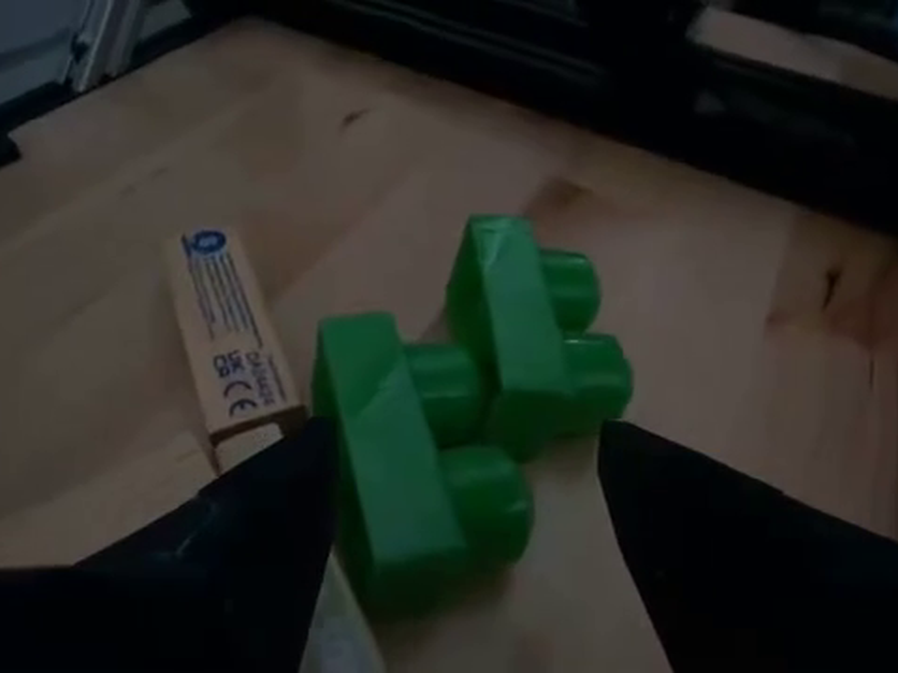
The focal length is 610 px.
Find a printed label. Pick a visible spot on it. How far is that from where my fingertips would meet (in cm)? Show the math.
Where the fingertips would meet: pixel (477, 440), depth ≈ 10.9 cm
Printed label: pixel (221, 356), depth ≈ 16.4 cm
Forward = object depth - fingertip depth = 16.4 - 10.9 = 5.5 cm
Right of the fingertips ≈ -6.4 cm
Down from the fingertips ≈ -1.3 cm
Distance = √(forward² + right² + down²) = √(5.5² + (-6.4)² + (-1.3)²) = 8.5 cm
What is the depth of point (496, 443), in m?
0.146
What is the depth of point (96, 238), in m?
0.207
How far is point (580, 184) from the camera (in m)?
0.244
